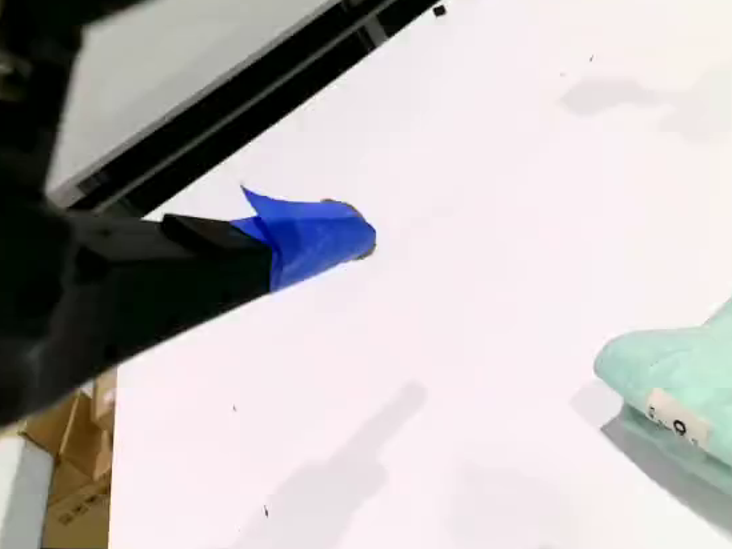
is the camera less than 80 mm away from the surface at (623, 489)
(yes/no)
No.
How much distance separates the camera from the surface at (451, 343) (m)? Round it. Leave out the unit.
0.24
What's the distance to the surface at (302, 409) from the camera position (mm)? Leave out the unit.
270
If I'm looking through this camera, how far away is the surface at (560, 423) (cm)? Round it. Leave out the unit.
18
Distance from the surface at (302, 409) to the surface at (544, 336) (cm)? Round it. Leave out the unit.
12
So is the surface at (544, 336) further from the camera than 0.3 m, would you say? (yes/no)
No.
